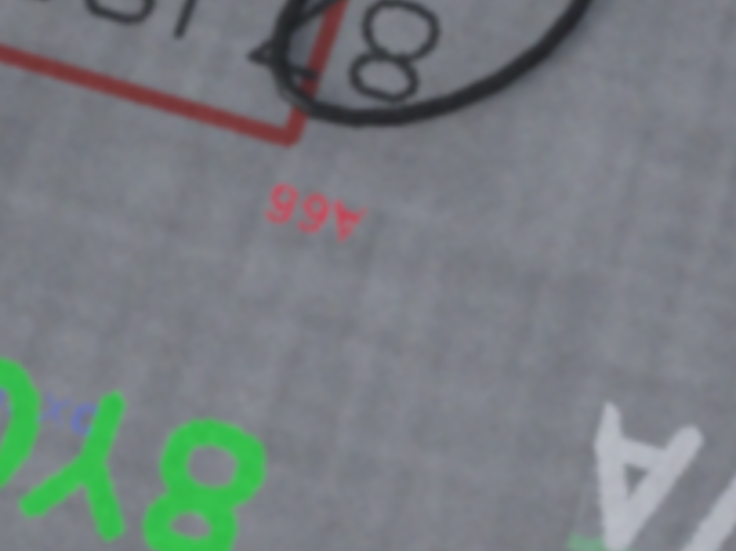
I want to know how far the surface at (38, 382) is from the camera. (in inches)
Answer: 9.2 inches
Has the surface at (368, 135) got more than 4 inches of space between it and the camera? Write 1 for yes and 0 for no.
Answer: 1
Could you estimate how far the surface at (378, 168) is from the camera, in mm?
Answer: 243 millimetres
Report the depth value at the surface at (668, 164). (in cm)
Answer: 24.0 centimetres
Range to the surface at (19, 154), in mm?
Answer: 246 millimetres
